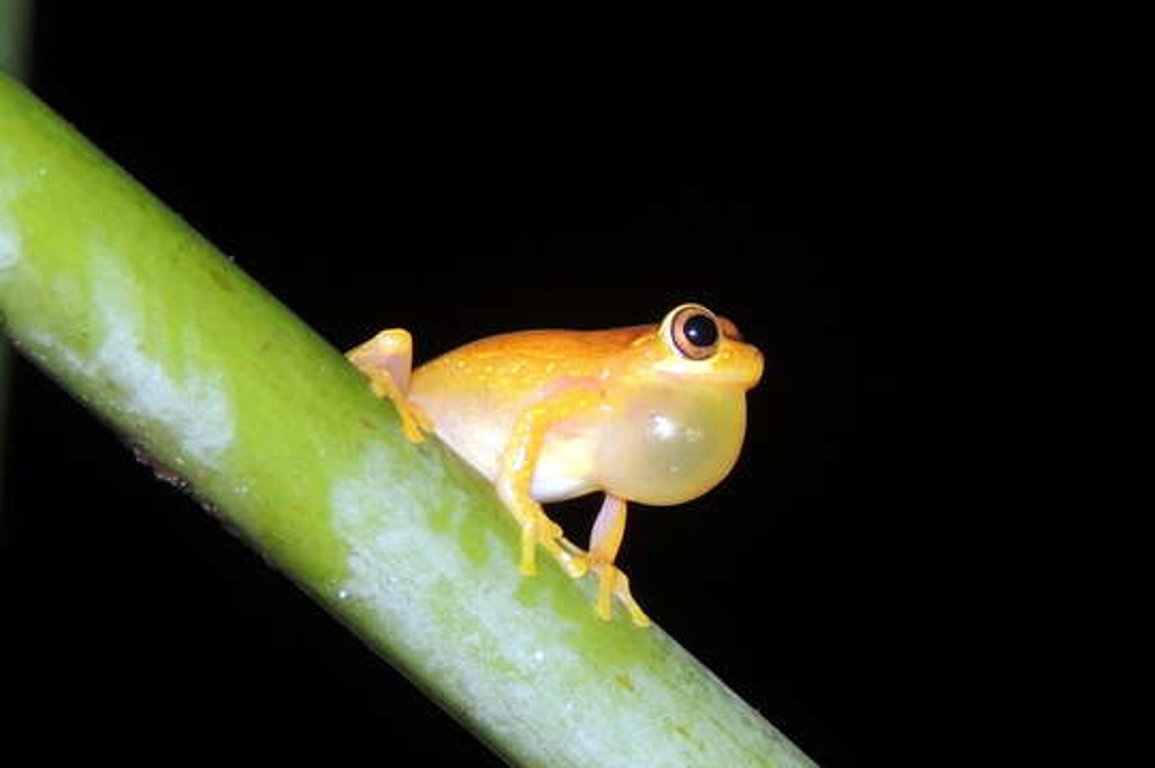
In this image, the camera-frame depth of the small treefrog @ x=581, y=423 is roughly 5.0 inches.
